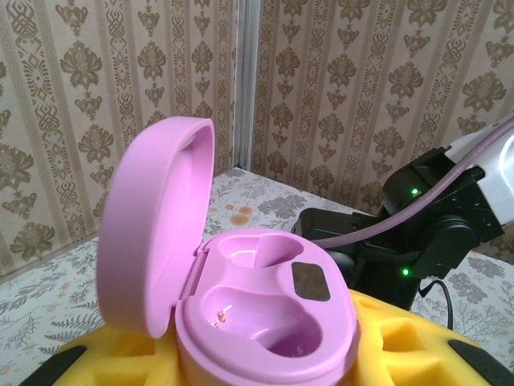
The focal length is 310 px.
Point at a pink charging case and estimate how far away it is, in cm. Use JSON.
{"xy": [258, 299], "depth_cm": 7.0}
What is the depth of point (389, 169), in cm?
73.0
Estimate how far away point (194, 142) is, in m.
0.087
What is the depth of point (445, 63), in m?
0.597
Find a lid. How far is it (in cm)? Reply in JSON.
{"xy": [156, 209], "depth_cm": 4.7}
